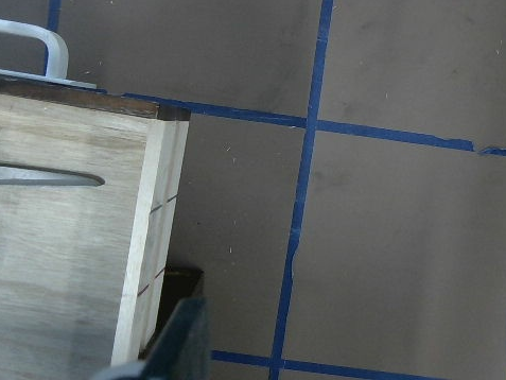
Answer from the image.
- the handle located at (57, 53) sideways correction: 0.174 m to the left
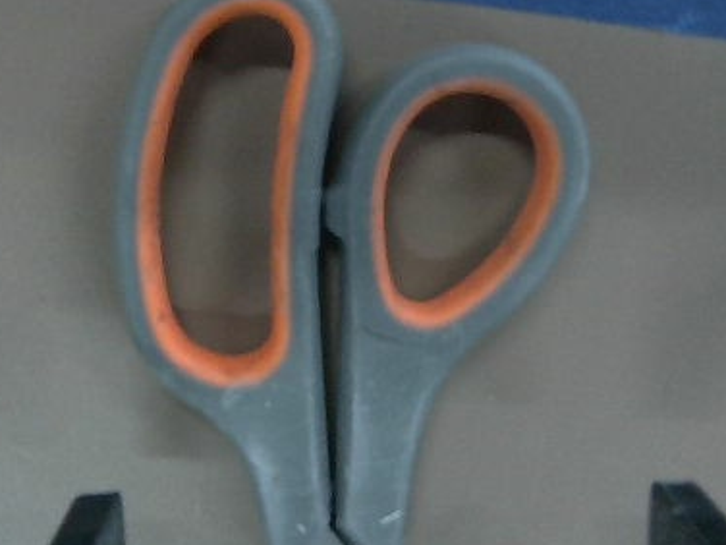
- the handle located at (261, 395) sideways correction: 0.021 m to the left
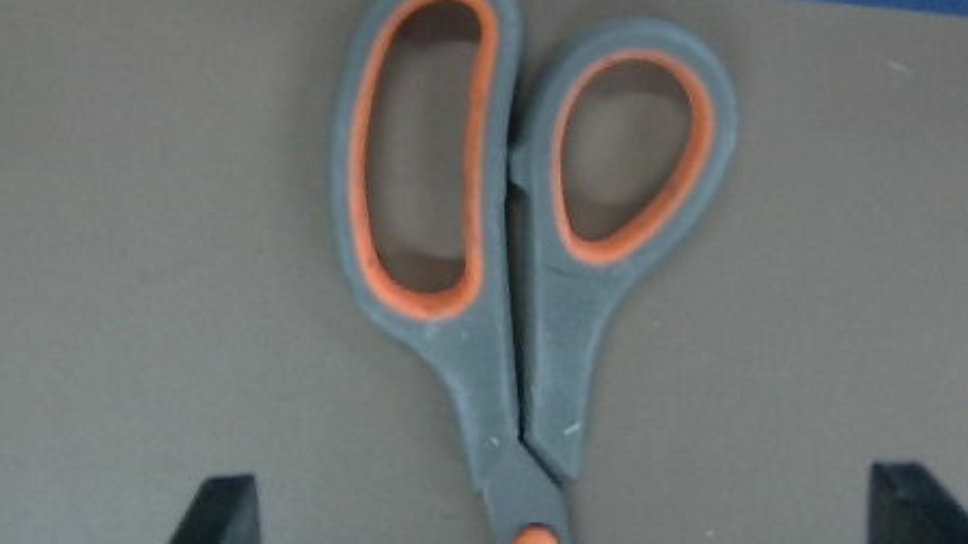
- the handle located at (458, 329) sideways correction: 0.017 m to the left
